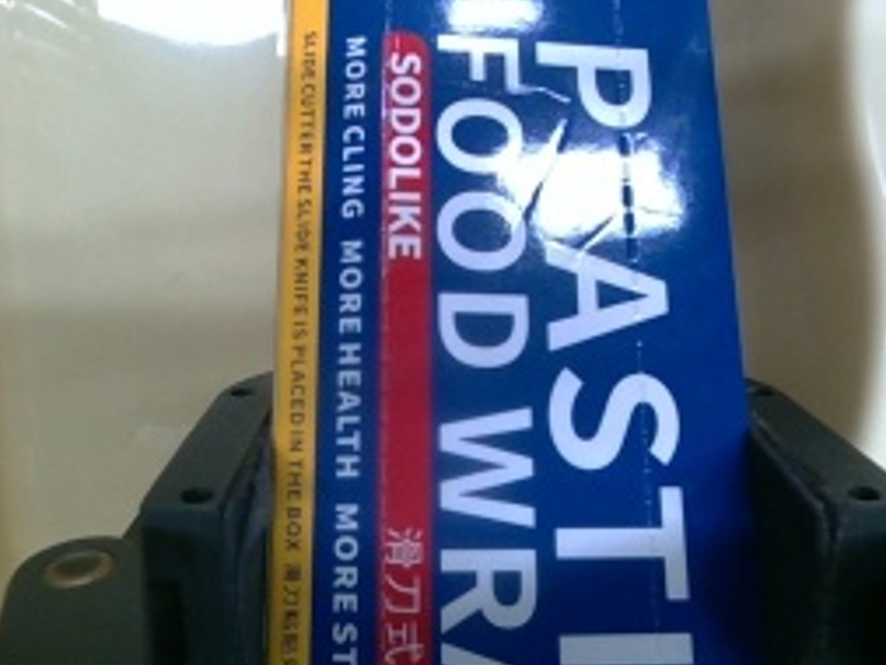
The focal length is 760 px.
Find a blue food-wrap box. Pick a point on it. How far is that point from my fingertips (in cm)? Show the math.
Where the fingertips would meet: pixel (481, 428), depth ≈ 11.4 cm
Blue food-wrap box: pixel (513, 579), depth ≈ 7.9 cm
Ahead = object depth - fingertip depth = 7.9 - 11.4 = -3.5 cm
Right of the fingertips ≈ 0.0 cm
Down from the fingertips ≈ 1.4 cm
Total distance = √(ahead² + right² + down²) = √((-3.5)² + 0.0² + 1.4²) = 3.8 cm
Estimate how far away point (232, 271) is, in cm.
22.0
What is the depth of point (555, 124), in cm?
8.7
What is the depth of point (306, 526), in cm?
7.9
